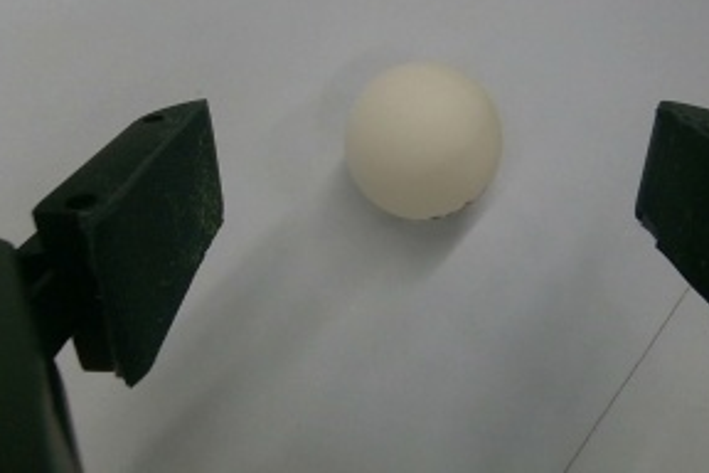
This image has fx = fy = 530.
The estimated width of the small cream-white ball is 37 millimetres.
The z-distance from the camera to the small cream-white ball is 121 millimetres.
